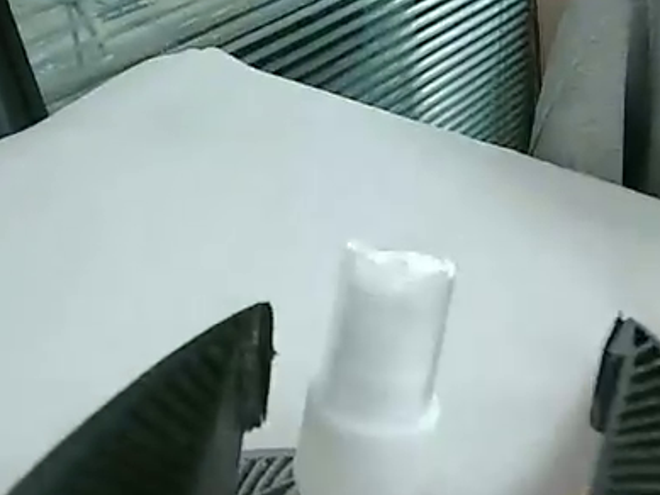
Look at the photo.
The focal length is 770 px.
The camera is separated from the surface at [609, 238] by 51.8 centimeters.
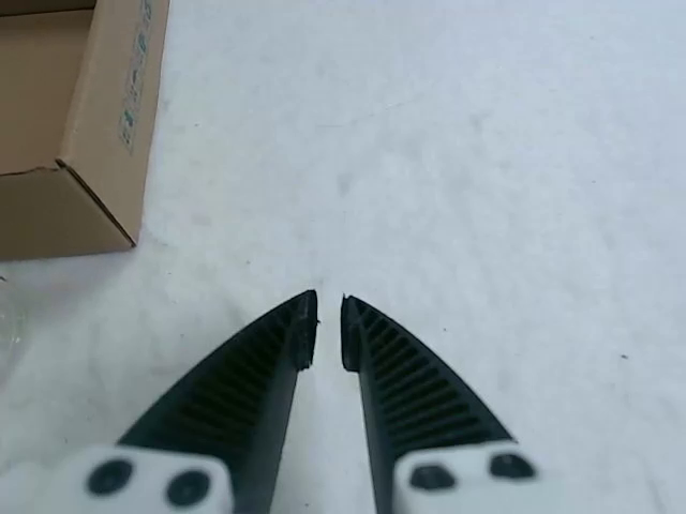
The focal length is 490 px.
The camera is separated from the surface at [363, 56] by 24.4 centimeters.
